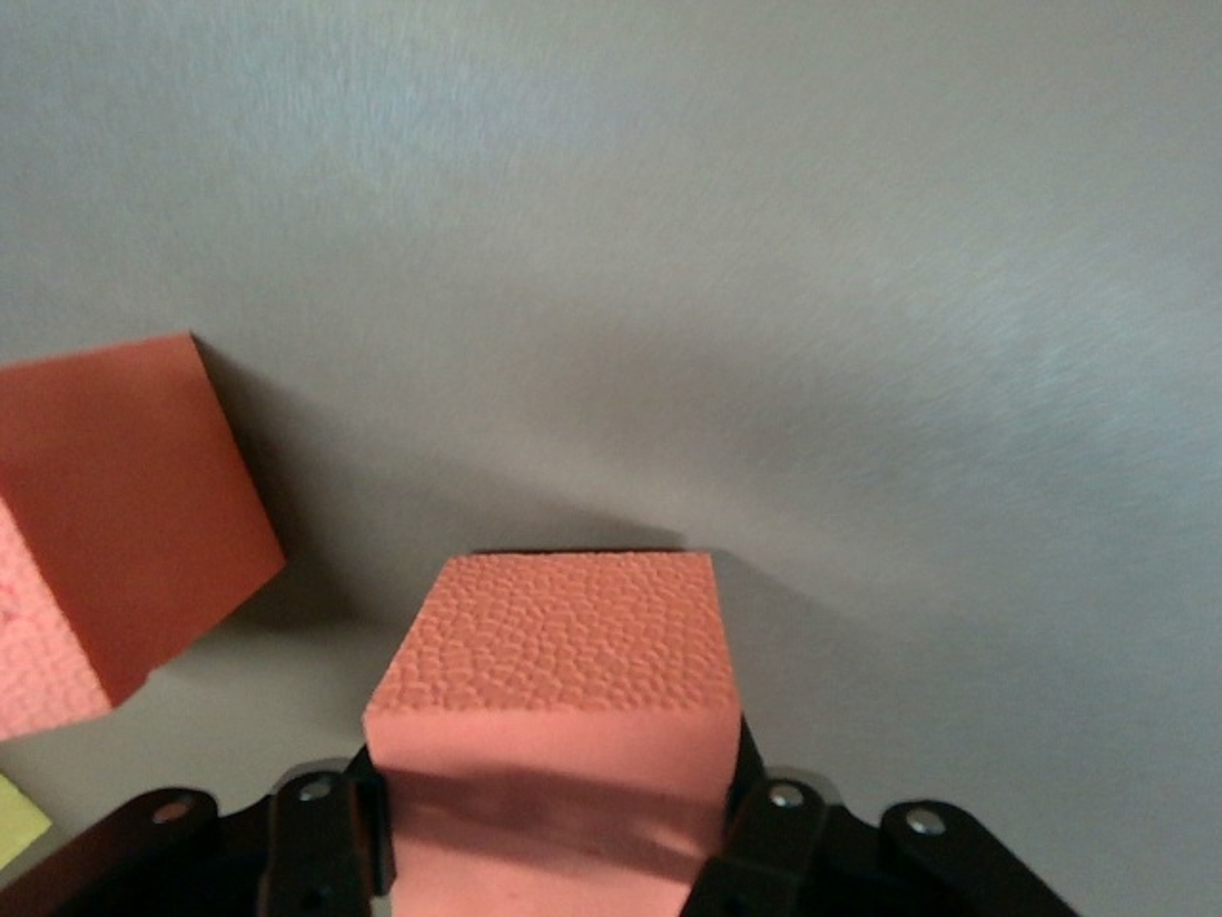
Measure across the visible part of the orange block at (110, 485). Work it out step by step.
Physical span ≈ 6.1 cm
Edges: (86, 353), (146, 674)
Apparent span = √((146 - 86)² + (674 - 353)²) = 327 px
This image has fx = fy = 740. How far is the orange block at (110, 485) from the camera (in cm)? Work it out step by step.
Distance from the camera = focal length · physical span / apparent span = 740 · 6.1 / 327 = 13.8 cm
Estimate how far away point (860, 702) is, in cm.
18.9
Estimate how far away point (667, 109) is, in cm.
15.2
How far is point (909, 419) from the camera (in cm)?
16.8
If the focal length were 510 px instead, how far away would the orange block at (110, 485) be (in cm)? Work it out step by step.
Distance from the camera = focal length · physical span / apparent span = 510 · 6.1 / 327 = 9.5 cm
